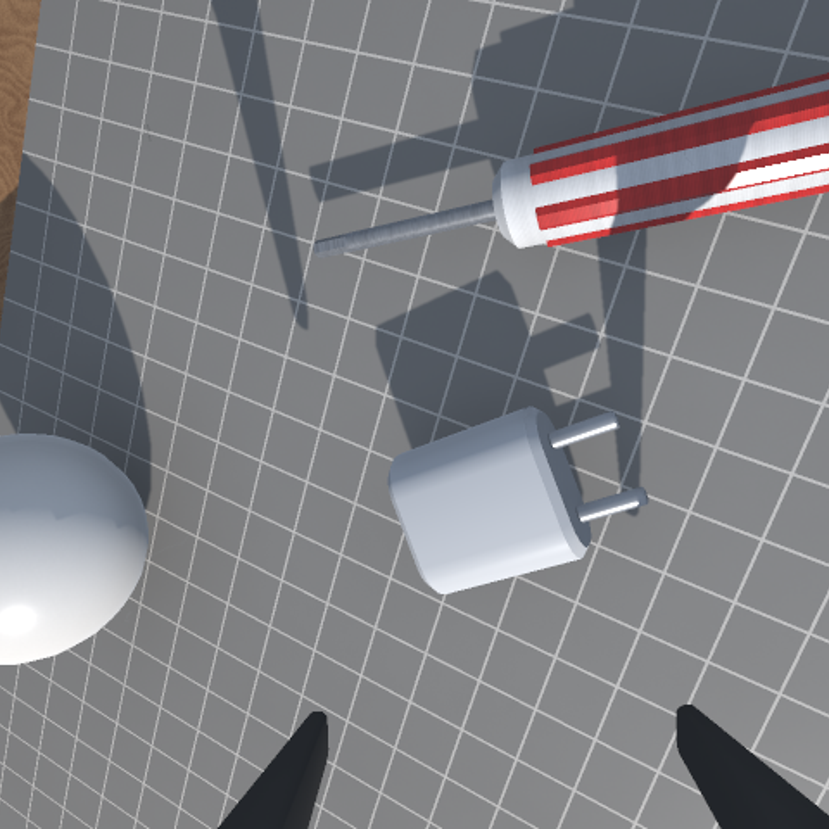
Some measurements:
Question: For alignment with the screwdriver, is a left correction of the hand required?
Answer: No

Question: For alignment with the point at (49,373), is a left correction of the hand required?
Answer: Yes

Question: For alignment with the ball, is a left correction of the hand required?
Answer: Yes

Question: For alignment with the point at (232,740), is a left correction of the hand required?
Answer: Yes

